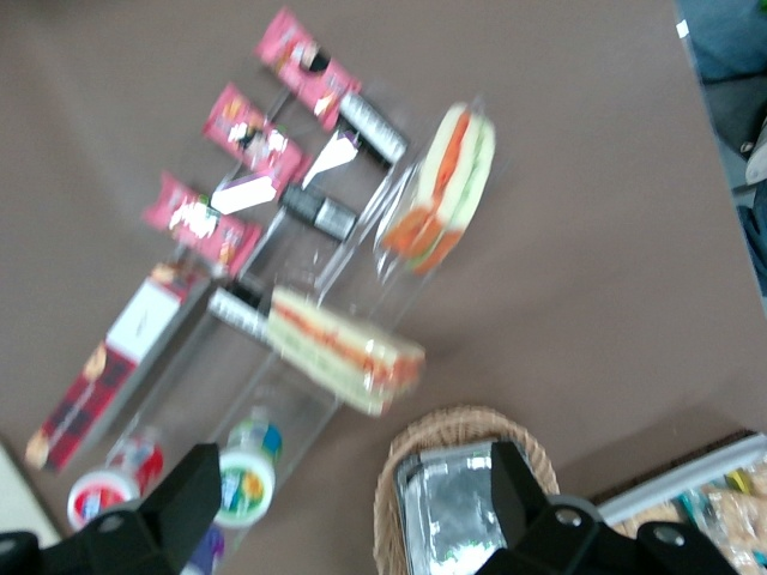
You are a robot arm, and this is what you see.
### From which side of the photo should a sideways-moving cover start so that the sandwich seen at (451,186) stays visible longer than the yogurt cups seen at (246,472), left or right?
left

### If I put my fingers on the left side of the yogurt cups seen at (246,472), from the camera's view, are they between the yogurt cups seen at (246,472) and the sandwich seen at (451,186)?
no

